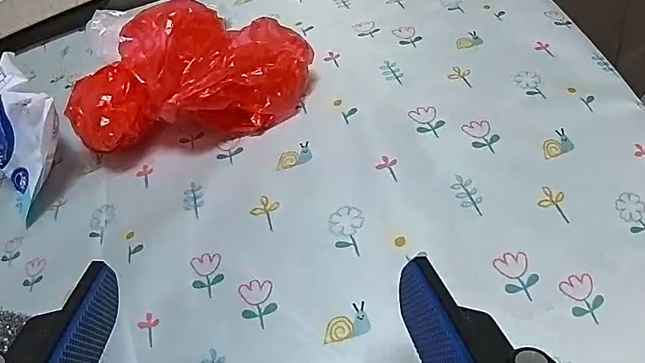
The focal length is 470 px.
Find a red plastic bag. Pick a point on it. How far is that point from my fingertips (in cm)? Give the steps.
Where the fingertips would meet: at (262, 278), depth ~ 12.9 cm
Red plastic bag: at (181, 64), depth ~ 23.2 cm
Ahead = object depth - fingertip depth = 23.2 - 12.9 = 10.3 cm
Right of the fingertips ~ -4.0 cm
Down from the fingertips ~ -7.9 cm
Distance = sqrt(ahead**2 + right**2 + down**2) = sqrt(10.3**2 + (-4.0)**2 + (-7.9)**2) = 13.6 cm
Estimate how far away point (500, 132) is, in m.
0.217
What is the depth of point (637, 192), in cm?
16.6
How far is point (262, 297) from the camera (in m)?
0.196
